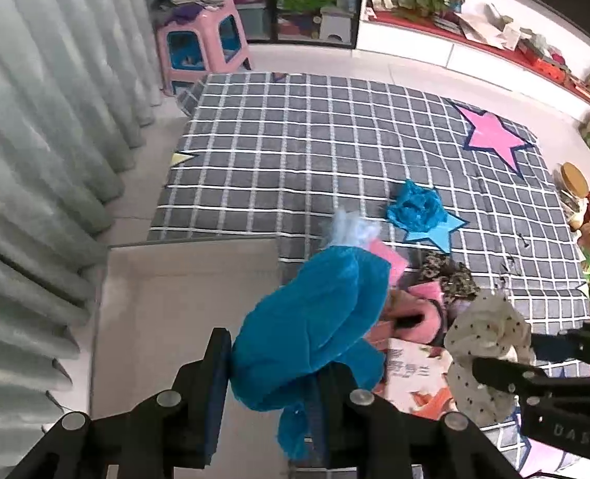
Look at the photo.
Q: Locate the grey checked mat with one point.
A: (323, 153)
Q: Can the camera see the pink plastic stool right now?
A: yes
